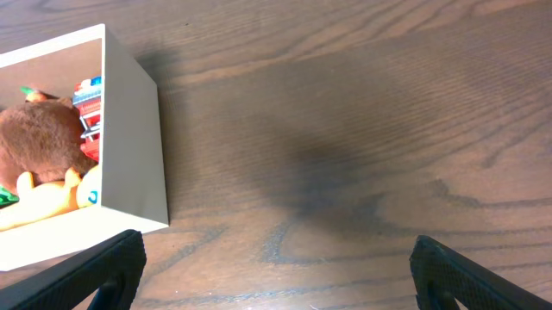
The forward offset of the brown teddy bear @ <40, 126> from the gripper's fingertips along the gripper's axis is 17 cm.
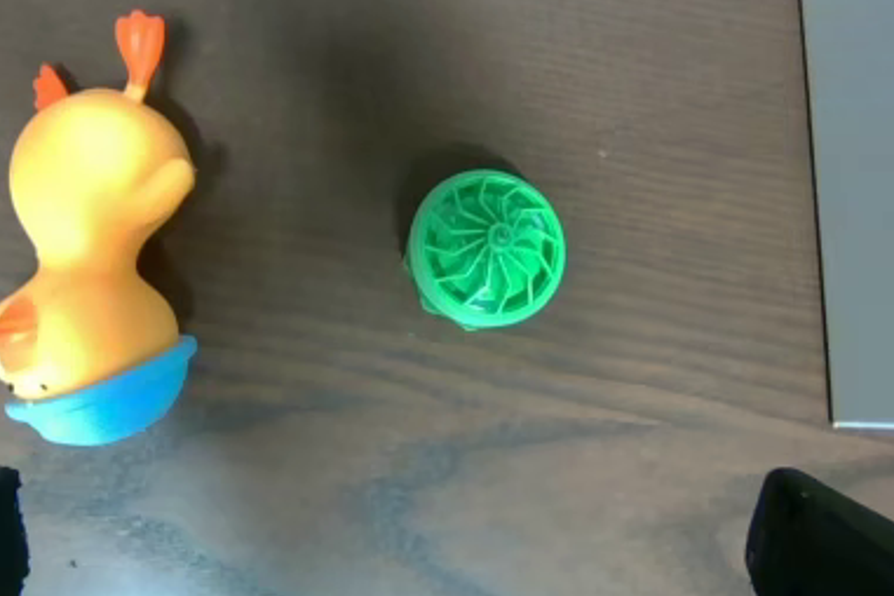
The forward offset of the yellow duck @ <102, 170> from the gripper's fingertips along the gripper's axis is 13 cm.
